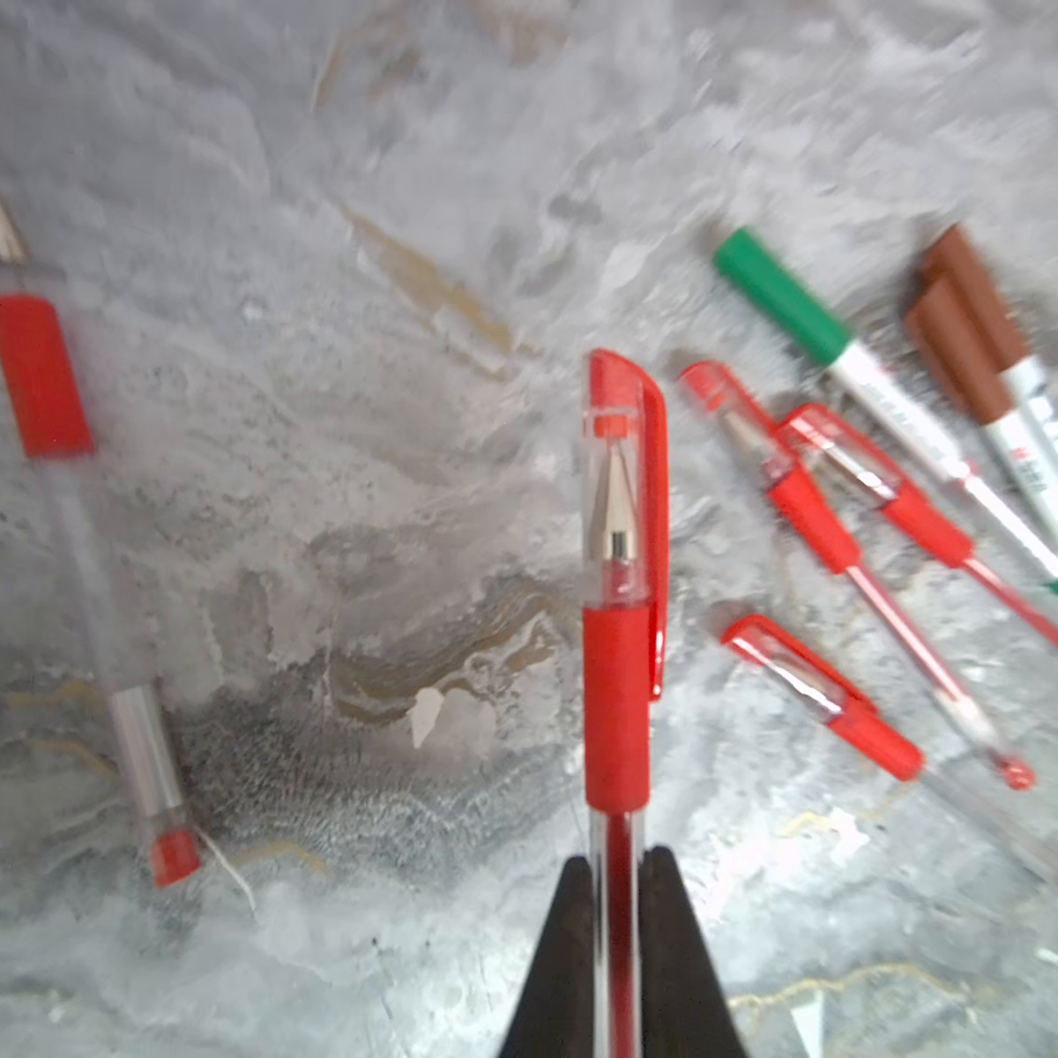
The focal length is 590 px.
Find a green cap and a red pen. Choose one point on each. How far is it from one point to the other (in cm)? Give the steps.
Green cap: pixel (748, 262), depth ~ 15.4 cm
Red pen: pixel (789, 487), depth ~ 15.7 cm
Gap in the image plane ~ 5.6 cm
Depth gap = 15.7 - 15.4 = 0.3 cm
Total distance = sqrt(gap in the image plane**2 + depth gap**2) = sqrt(5.6**2 + 0.3**2) = 5.6 cm
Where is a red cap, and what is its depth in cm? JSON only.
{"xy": [172, 850], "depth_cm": 12.2}
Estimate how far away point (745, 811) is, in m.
0.16
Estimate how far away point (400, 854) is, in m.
0.14
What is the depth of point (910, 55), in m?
0.18
